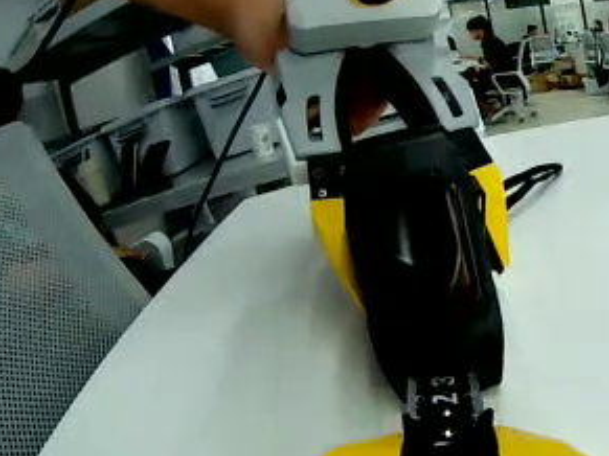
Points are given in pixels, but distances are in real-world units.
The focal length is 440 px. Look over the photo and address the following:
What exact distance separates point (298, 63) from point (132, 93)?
7.742ft

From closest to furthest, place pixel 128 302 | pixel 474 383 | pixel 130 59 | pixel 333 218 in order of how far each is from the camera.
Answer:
pixel 474 383 < pixel 333 218 < pixel 128 302 < pixel 130 59

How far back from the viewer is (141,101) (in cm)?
233.6

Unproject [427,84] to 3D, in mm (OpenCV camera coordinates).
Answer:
(60, -74, 211)

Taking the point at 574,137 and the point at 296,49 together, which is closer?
the point at 296,49

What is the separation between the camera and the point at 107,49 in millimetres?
1375

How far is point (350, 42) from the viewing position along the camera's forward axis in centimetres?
21.2

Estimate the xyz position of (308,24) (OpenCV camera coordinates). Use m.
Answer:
(-0.003, -0.096, 0.197)

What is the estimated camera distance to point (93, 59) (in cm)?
142.0

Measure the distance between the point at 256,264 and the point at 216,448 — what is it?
0.181 metres

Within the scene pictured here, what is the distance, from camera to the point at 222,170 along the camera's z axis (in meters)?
1.162

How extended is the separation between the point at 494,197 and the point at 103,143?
4.832ft

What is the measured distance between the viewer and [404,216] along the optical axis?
0.434 ft

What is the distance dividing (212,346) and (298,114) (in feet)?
0.423

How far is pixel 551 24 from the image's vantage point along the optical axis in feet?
14.575

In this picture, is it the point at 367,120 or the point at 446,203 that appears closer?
the point at 446,203

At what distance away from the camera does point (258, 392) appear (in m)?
0.182
